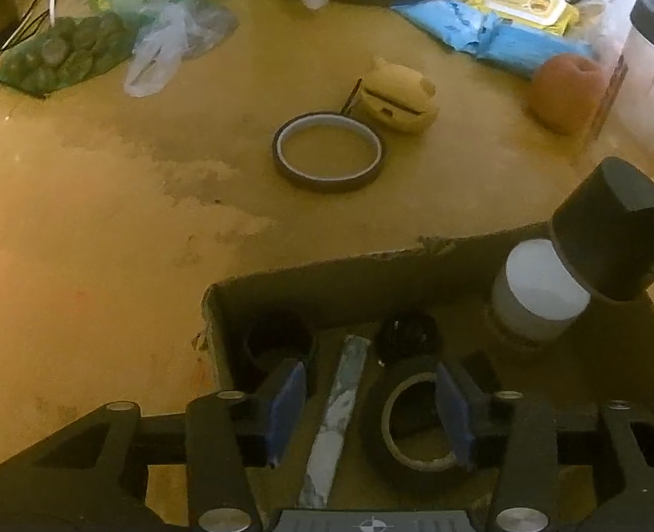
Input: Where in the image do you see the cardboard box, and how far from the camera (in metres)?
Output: (309, 280), 0.255 metres
